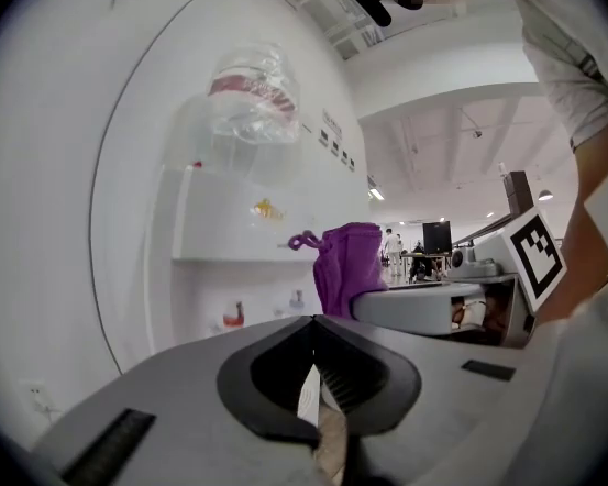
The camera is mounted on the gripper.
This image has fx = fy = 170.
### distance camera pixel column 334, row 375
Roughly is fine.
about 80 mm

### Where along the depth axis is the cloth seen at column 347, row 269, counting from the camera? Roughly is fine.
about 124 mm

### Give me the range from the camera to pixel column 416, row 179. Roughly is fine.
about 4648 mm

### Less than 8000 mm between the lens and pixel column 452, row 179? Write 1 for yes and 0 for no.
1

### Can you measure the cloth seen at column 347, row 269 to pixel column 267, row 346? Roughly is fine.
about 80 mm

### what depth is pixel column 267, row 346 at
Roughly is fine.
about 67 mm

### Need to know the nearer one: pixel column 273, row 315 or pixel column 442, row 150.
pixel column 273, row 315

